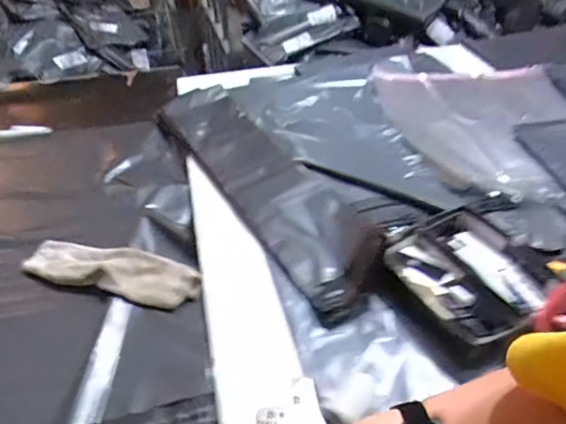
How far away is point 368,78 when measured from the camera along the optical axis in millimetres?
1291

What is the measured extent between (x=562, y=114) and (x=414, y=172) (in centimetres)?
36.1

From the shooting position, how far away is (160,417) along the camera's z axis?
27.59 inches

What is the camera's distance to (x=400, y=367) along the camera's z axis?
697 mm

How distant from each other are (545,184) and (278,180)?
52.9 cm

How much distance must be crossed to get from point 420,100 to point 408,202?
0.357 meters

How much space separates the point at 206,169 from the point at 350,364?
0.579 metres

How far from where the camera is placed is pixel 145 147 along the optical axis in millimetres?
1218

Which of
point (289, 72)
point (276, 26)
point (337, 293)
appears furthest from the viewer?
point (276, 26)

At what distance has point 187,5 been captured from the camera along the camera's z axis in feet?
7.426

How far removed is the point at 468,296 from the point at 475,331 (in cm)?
5.9

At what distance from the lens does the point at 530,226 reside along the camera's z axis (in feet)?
2.918

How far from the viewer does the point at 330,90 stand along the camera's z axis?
1306mm

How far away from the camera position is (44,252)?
95.0 cm

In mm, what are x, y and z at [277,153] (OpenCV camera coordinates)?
(-12, -133, 1129)

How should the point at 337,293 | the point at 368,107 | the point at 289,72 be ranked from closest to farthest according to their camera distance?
the point at 337,293 → the point at 368,107 → the point at 289,72

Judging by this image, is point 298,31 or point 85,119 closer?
point 85,119

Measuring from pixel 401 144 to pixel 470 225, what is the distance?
0.289 m

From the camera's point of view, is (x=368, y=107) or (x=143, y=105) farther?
(x=143, y=105)

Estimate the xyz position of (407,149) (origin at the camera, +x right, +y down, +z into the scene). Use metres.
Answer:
(0.270, -0.135, 1.070)

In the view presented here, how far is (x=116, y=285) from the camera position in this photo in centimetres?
86.2

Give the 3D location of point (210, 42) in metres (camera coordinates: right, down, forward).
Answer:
(-0.357, -0.833, 2.423)
